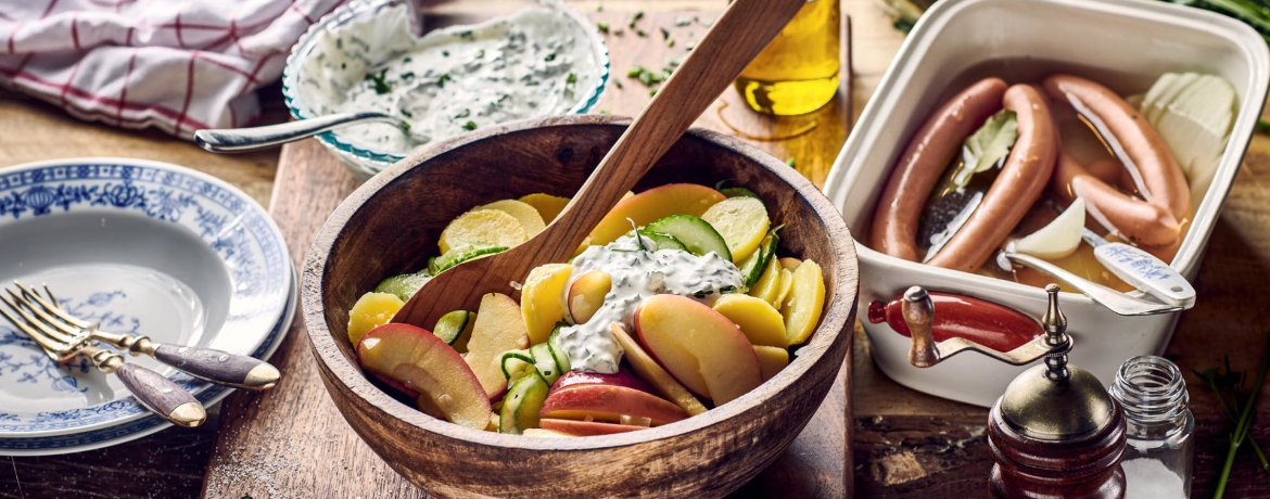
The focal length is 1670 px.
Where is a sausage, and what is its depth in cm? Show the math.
Pixel: (1007, 184)
Edge pixels: (964, 270), (1048, 104)
Span in the image = √((1048 - 964)² + (270 - 104)²) = 186 px
Actual span ≈ 11.5 cm
Distance = focal length × actual span / span in the image = 1670 × 11.5 / 186 = 103.3 cm
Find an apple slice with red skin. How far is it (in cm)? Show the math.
Pixel: (609, 404)
Edge pixels: (543, 401), (687, 412)
Span in the image = √((687 - 543)² + (412 - 401)²) = 144 px
Actual span ≈ 7.1 cm
Distance = focal length × actual span / span in the image = 1670 × 7.1 / 144 = 82.3 cm
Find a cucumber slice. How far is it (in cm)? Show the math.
Pixel: (693, 233)
Edge pixels: (649, 224), (731, 252)
Span in the image = √((731 - 649)² + (252 - 224)²) = 87 px
Actual span ≈ 4.7 cm
Distance = focal length × actual span / span in the image = 1670 × 4.7 / 87 = 90.2 cm
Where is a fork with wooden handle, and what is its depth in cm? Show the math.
Pixel: (161, 352)
Edge pixels: (10, 296), (275, 382)
Span in the image = √((275 - 10)² + (382 - 296)²) = 279 px
Actual span ≈ 15.6 cm
Distance = focal length × actual span / span in the image = 1670 × 15.6 / 279 = 93.4 cm
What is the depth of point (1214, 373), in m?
0.989
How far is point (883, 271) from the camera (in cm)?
92.2
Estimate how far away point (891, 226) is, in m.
1.026
